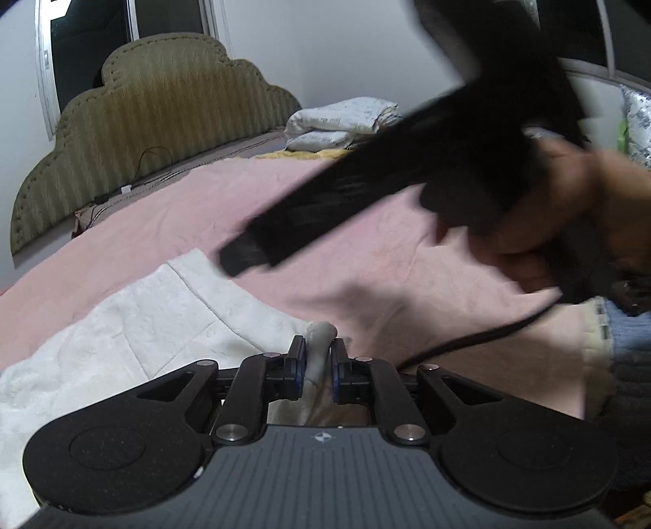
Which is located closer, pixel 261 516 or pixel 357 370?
pixel 261 516

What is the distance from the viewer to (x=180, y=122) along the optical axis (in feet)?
4.545

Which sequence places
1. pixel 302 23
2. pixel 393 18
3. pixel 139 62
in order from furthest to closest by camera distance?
1. pixel 302 23
2. pixel 393 18
3. pixel 139 62

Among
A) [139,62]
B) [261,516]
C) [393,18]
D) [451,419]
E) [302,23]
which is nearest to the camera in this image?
[261,516]

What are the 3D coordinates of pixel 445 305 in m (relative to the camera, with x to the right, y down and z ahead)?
(0.097, 0.027, 0.224)

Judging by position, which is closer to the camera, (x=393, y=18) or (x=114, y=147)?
(x=114, y=147)

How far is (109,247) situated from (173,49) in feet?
4.863

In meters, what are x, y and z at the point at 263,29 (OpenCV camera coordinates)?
(-0.419, -1.719, 1.611)

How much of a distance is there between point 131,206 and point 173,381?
0.764 m

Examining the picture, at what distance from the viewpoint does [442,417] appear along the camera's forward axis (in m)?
0.069

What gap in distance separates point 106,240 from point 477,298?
24.65 inches

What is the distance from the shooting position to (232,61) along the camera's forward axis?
1.515 metres

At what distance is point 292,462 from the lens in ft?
0.170

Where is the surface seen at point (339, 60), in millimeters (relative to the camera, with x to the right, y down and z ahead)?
(119, -1479, 1749)

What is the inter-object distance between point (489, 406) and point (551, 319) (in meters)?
0.186

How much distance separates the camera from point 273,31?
1671 mm

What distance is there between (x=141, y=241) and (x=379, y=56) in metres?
1.899

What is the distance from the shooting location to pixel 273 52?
173.7 centimetres

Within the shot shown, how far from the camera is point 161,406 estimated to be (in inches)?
2.51

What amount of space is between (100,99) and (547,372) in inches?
69.31

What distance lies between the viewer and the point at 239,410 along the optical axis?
68 millimetres

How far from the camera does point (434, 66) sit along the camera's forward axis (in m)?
1.453
